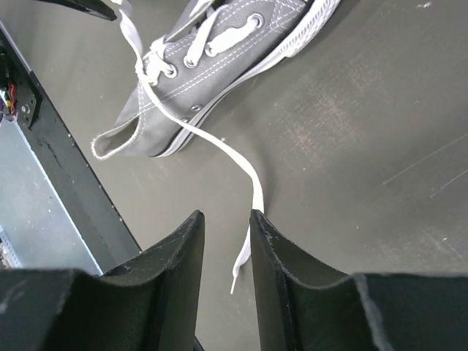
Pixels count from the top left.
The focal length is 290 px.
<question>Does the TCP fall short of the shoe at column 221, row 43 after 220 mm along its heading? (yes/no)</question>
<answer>no</answer>
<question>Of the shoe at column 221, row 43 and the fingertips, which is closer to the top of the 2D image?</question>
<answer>the shoe at column 221, row 43</answer>
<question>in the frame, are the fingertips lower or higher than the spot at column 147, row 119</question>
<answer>lower</answer>
